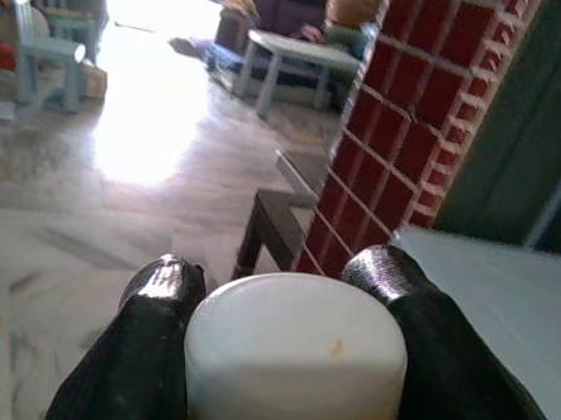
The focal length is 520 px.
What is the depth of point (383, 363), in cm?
6.2
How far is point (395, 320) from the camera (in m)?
0.069
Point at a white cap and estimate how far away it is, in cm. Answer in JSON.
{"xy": [295, 358], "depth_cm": 6.1}
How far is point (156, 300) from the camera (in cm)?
7.1
